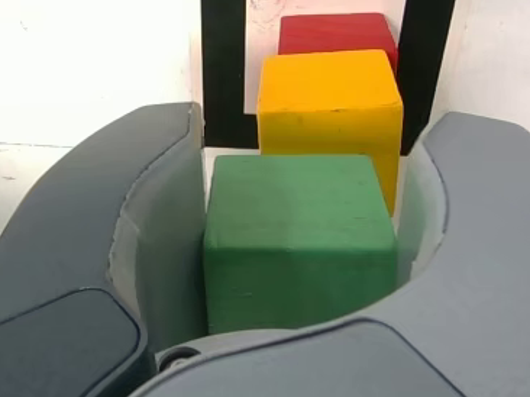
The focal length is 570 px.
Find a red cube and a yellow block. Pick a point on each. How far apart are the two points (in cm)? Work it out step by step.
Red cube: pixel (303, 32), depth ≈ 21.0 cm
Yellow block: pixel (323, 102), depth ≈ 15.4 cm
Offset in the image plane ≈ 3.2 cm
Depth offset = 21.0 - 15.4 = 5.6 cm
Distance = sqrt(offset in the image plane^2 + depth offset^2) = sqrt(3.2^2 + 5.6^2) = 6.4 cm
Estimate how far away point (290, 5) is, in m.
0.22
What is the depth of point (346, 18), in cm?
21.7
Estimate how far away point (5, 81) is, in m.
0.26
